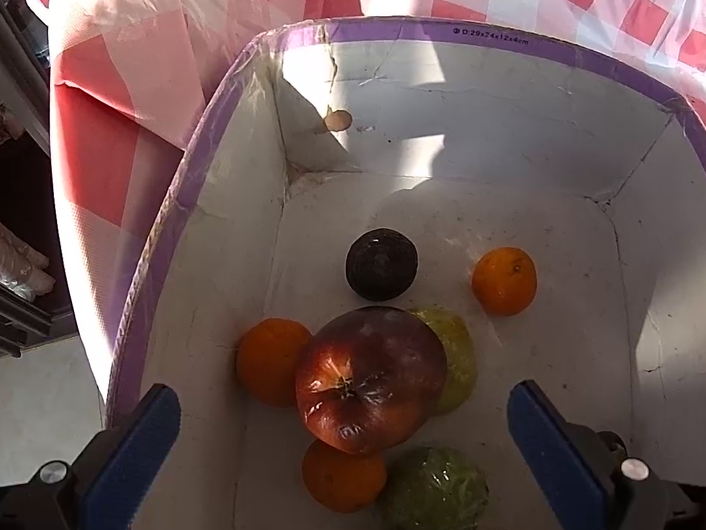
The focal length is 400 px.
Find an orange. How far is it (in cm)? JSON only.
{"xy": [271, 362], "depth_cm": 18.7}
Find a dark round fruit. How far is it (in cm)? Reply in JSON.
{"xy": [381, 264], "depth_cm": 21.9}
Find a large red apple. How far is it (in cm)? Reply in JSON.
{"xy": [370, 378], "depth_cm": 14.6}
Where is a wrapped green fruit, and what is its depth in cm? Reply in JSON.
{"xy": [435, 498], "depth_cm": 16.4}
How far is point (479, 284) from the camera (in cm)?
21.9
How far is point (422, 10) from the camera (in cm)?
30.2
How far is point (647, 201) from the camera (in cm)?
20.1
